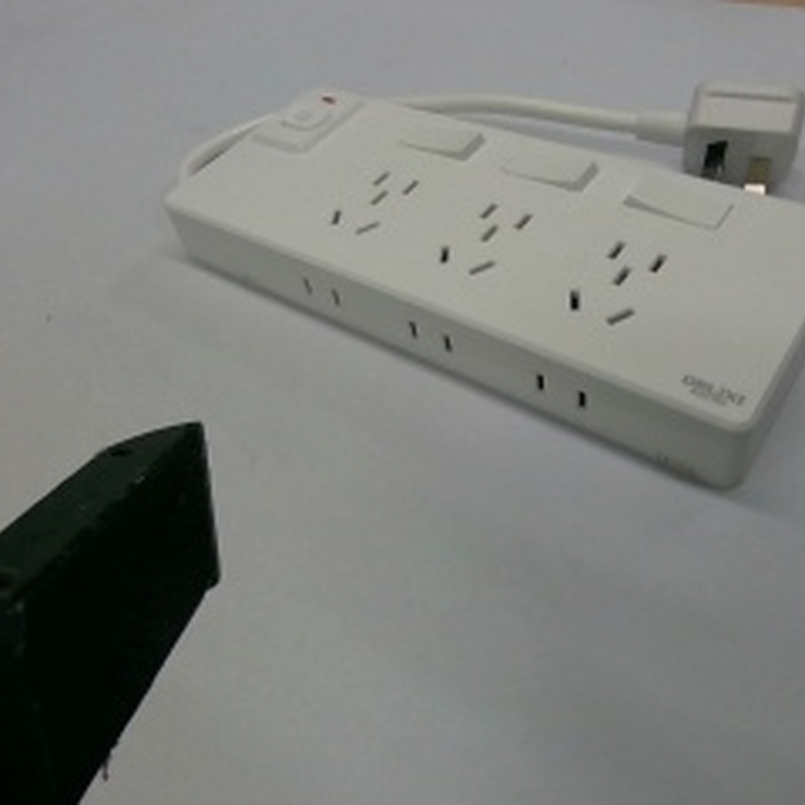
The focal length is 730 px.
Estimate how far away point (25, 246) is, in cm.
29.5
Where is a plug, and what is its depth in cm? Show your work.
Pixel: (749, 115)
Endpoints: (687, 118), (795, 145)
Size in the image = sqrt((795 - 687)**2 + (145 - 118)**2) = 111 px
Actual size ~ 3.4 cm
Depth = focal length * actual size / size in the image = 730 * 3.4 / 111 = 22.4 cm
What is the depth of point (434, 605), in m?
0.173
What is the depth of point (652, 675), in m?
0.156
